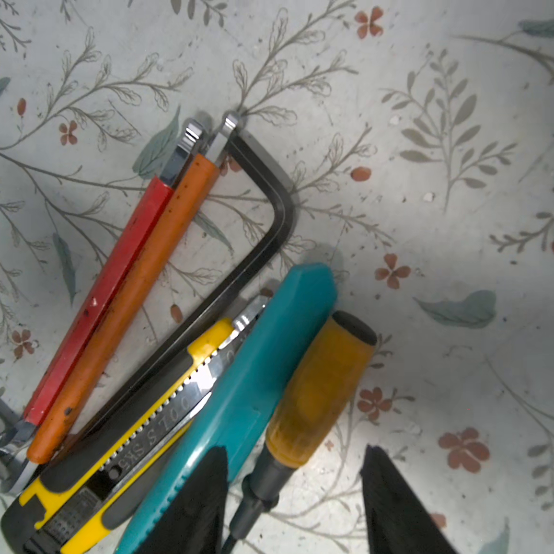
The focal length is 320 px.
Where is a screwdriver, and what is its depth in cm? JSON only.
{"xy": [336, 360], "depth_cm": 11.2}
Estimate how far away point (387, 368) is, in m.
0.128
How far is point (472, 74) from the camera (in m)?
0.121
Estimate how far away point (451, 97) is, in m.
0.122
